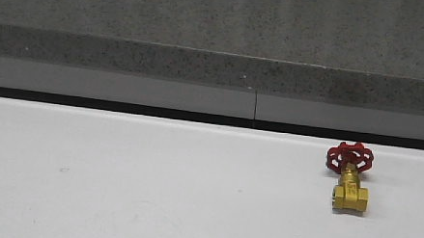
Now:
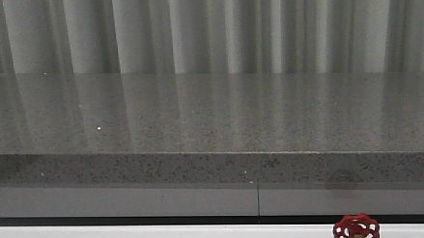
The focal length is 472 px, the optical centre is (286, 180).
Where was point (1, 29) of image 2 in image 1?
out of view
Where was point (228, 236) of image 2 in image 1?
[220, 140]
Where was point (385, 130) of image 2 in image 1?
[401, 41]
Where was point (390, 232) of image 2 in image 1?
[384, 157]
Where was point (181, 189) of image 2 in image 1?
[175, 83]
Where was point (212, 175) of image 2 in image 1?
[208, 75]
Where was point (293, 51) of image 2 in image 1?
out of view
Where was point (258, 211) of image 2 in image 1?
[254, 115]
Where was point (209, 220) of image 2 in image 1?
[202, 117]
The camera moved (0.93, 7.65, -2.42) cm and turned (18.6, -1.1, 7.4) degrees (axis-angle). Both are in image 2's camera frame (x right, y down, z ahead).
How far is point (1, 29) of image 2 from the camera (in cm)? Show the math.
Same point in image 1: out of view, so can't triangulate
Depth: about 108.3 cm
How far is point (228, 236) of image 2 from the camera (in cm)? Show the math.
Same point in image 1: (220, 140)
Lens distortion: small
Without the rotation = (220, 140) rotated by (-18.6, 1.1, -7.4) degrees = (233, 304)
Parallax in y = 304 - 236 = 68 px
Pixels from centre = 304 - 180 = 124 px
Depth = (focal length * move down - pixels from centre * move ahead) / parallax = (472 * 7.65 - 124 * (-2.42)) / 68 = (3610.8 - (-300.08)) / 68 = 3910.88 / 68 = 57.5 cm
